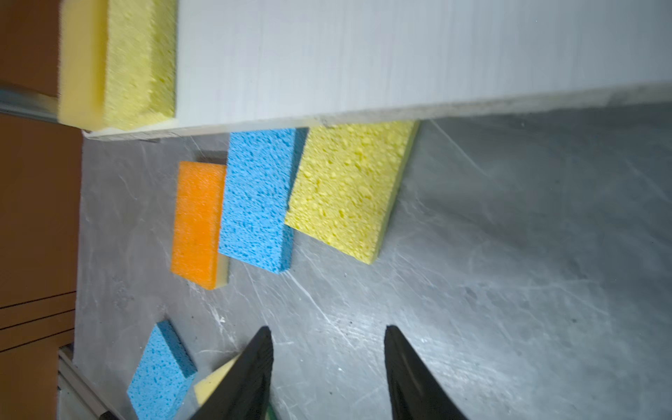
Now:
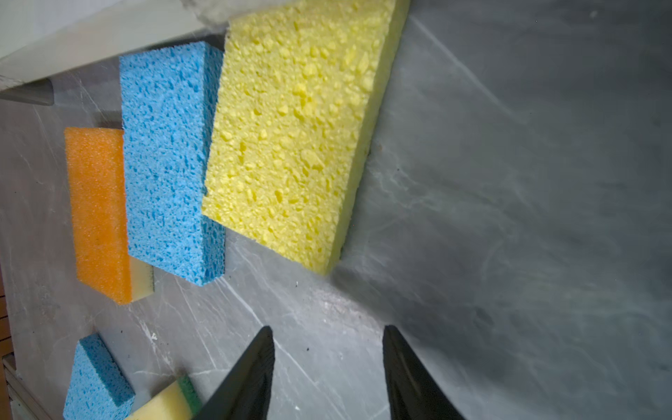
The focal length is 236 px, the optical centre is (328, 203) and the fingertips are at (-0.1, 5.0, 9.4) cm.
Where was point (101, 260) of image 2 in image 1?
[195, 256]
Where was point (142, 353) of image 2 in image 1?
[209, 334]
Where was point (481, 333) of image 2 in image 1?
[469, 304]
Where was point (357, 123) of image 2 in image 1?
[394, 173]
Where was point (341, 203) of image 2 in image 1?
[382, 218]
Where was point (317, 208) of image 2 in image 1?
[366, 221]
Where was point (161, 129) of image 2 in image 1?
[258, 167]
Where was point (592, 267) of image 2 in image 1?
[531, 261]
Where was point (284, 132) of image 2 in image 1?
[348, 175]
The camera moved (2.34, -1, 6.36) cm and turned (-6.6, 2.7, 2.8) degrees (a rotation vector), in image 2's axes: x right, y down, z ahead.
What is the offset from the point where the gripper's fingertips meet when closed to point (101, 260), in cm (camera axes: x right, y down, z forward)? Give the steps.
Match in image 1: (195, 256)
Lens distortion: small
Corrected for the turn = (195, 256) rotated by (6.6, -2.7, -2.8) degrees = (185, 236)
Shift in x = 185 − 101 = 84 px
Pixels from centre = 185 − 328 = -143 px
Depth = (focal length × move right − pixels from centre × move ahead) / shift = (236 × 2.34 − (-143) × 6.36) / 84 = (552.24 − (-909.48)) / 84 = 1461.72 / 84 = 17.4 cm
Right of the camera ≈ -16.8 cm
Down from the camera ≈ 4.0 cm
Offset = (right, down, depth) − fingertips = (-16.8, 4.0, 17.4) − (-0.1, 5.0, 9.4) = (-16.7, -1.0, 8.0) cm
If I closed now, would that point be between the fingertips? no
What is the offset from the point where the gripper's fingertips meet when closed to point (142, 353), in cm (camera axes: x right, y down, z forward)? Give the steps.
Match in image 1: (209, 334)
Lens distortion: small
Corrected for the turn = (209, 334) rotated by (6.6, -2.7, -2.8) degrees = (208, 309)
Shift in x = 208 − 142 = 66 px
Pixels from centre = 208 − 328 = -120 px
Depth = (focal length × move right − pixels from centre × move ahead) / shift = (236 × 2.34 − (-120) × 6.36) / 66 = (552.24 − (-763.2)) / 66 = 1315.44 / 66 = 19.9 cm
Right of the camera ≈ -15.7 cm
Down from the camera ≈ 11.9 cm
Offset = (right, down, depth) − fingertips = (-15.7, 11.9, 19.9) − (-0.1, 5.0, 9.4) = (-15.6, 6.9, 10.5) cm
If I closed now, would that point be between the fingertips? no
